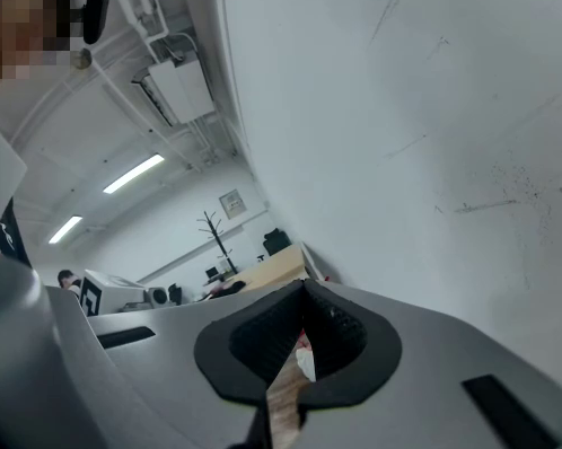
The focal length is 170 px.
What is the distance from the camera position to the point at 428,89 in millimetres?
128

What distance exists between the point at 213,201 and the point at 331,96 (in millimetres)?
3140

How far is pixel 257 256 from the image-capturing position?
10.427ft

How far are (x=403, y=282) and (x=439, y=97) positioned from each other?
1.627 feet

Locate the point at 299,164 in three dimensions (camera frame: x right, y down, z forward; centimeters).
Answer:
(8.3, -27.5, 74.4)

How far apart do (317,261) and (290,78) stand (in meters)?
1.434

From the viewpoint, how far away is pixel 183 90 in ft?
4.363

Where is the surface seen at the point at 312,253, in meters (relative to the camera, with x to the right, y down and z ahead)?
(0.298, 0.285, 1.661)

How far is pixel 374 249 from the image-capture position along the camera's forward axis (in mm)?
522

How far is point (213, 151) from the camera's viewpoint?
2893 mm

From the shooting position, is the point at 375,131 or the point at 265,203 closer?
the point at 375,131

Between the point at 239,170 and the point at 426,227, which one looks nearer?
the point at 426,227

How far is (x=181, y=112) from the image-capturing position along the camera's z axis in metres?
1.576

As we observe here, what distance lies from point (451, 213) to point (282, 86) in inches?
24.55

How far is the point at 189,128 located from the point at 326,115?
2.527m

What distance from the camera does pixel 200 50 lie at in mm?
1154

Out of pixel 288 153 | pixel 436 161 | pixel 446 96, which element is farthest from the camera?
pixel 288 153

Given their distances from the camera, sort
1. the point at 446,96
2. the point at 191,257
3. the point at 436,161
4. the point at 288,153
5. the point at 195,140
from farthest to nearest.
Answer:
the point at 191,257, the point at 195,140, the point at 288,153, the point at 436,161, the point at 446,96

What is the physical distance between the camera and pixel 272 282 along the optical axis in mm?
981

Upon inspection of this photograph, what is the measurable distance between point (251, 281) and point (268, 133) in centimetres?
98.8

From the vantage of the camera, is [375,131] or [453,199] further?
[375,131]

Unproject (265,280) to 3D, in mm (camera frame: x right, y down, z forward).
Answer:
(-96, 345, 1060)

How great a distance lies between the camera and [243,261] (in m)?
3.169
